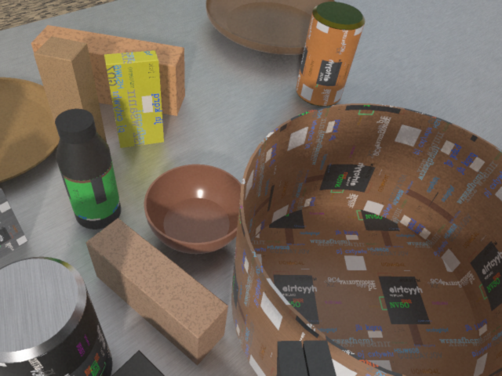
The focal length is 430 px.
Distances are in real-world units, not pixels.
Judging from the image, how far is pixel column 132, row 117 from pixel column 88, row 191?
Around 0.125m.
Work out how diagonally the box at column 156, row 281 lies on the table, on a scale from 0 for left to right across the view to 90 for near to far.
Around 38°.
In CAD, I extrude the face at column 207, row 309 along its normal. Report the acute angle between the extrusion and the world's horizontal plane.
Around 90°.
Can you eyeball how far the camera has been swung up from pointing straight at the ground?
Around 42°.
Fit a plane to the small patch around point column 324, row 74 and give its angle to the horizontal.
Around 90°.
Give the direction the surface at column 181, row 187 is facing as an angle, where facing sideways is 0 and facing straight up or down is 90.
Around 32°.
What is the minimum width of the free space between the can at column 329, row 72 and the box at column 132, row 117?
Around 0.202m.
